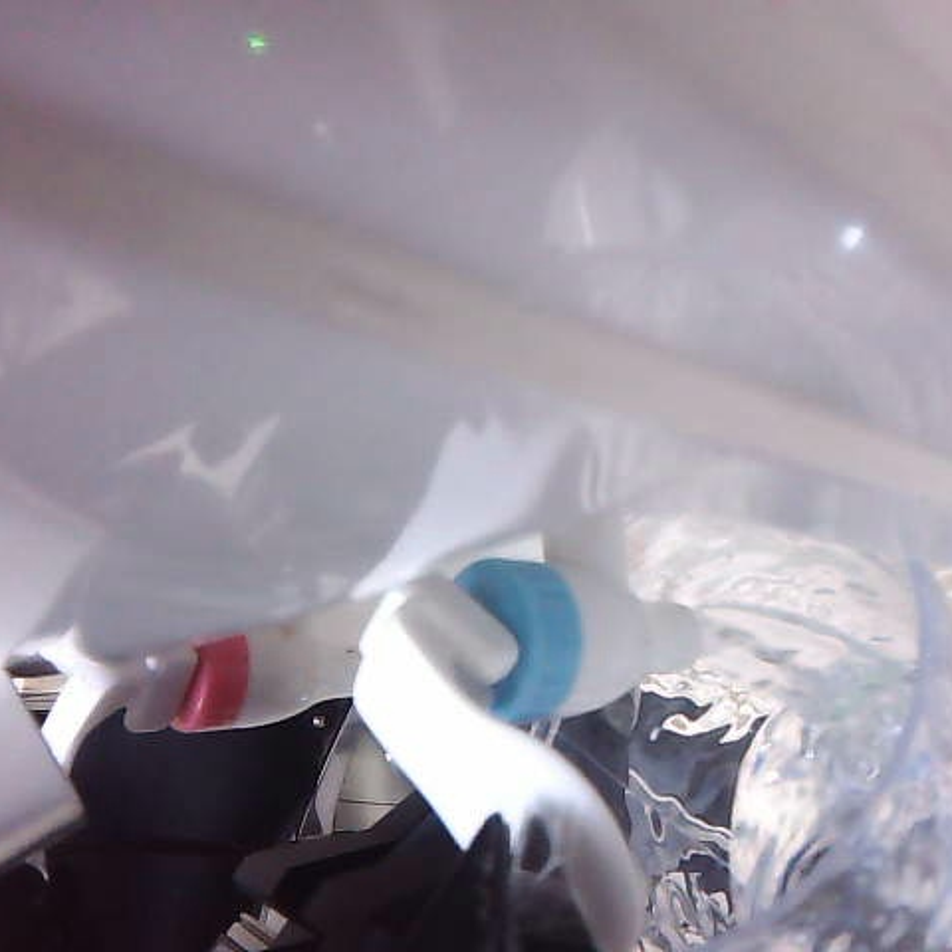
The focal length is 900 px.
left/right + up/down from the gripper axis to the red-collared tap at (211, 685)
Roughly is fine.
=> Move the gripper 8 cm to the left and 6 cm down.
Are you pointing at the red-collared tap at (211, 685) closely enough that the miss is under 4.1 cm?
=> No
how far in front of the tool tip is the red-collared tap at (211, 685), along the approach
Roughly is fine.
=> The red-collared tap at (211, 685) is 8 cm ahead.
